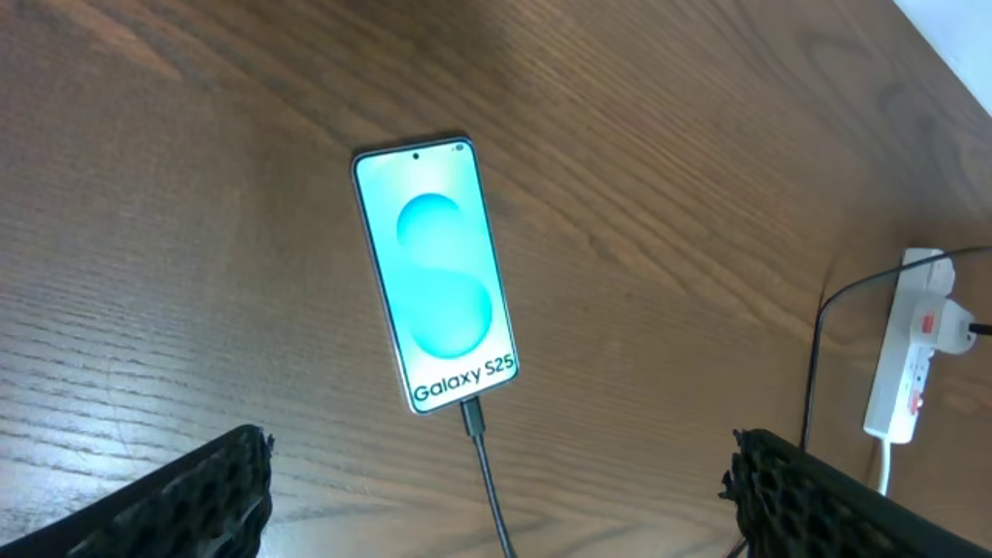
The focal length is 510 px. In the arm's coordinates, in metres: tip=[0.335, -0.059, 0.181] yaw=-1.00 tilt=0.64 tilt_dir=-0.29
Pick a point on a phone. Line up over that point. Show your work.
Phone: at (419, 183)
Spot straight below the gripper: (317, 324)
Offset right in the picture ≈ 0.052 m
Offset up in the picture ≈ 0.075 m
Picture right, in the arm's axes = (cos(yaw), sin(yaw)) = (cos(-1.00), sin(-1.00)) = (0.540, -0.841)
Picture up, in the arm's axes = (-sin(yaw), cos(yaw)) = (0.841, 0.540)
Move = offset right × picture right + offset up × picture up = 0.052 × (0.540, -0.841) + 0.075 × (0.841, 0.540) = (0.091, -0.003) m
Target = tip + move = (0.335, -0.059) + (0.091, -0.003) = (0.426, -0.062) m
Distance to move = √(0.091² + (-0.003)²) = 0.091 m
Already lined up (within 0.02 m)? 0.091 ≥ 0.02, so no
